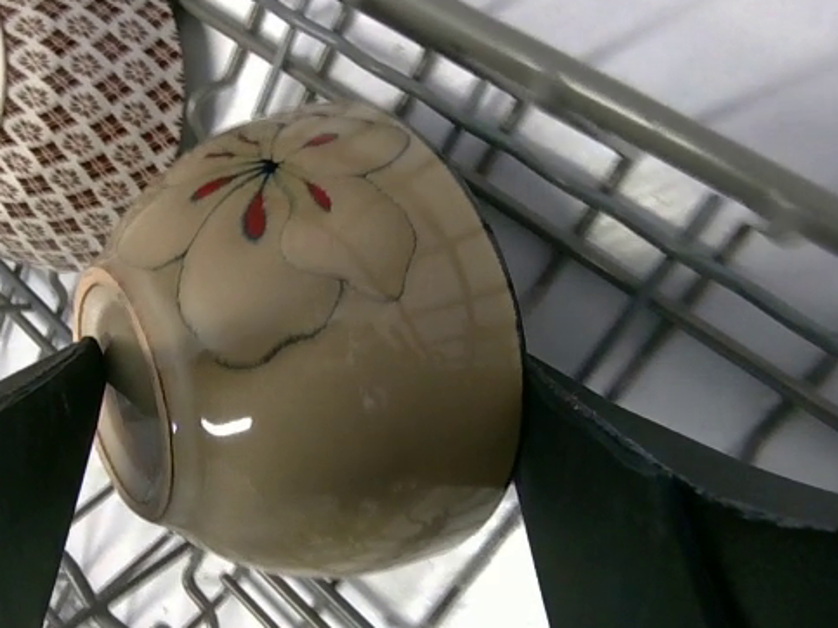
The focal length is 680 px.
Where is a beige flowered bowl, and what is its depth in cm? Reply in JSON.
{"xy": [301, 309], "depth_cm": 11.2}
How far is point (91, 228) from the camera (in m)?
0.22
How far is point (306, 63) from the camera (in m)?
0.20
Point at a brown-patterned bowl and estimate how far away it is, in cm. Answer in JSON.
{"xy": [7, 70], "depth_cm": 18.5}
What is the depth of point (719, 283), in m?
0.15
